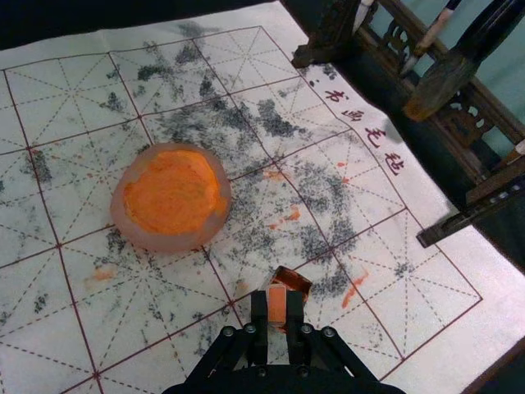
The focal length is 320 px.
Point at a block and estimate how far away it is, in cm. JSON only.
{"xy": [277, 302], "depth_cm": 15.2}
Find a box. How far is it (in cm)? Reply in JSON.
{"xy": [294, 280], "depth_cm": 22.0}
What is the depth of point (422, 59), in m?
0.318
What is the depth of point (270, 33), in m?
0.420
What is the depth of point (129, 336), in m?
0.222
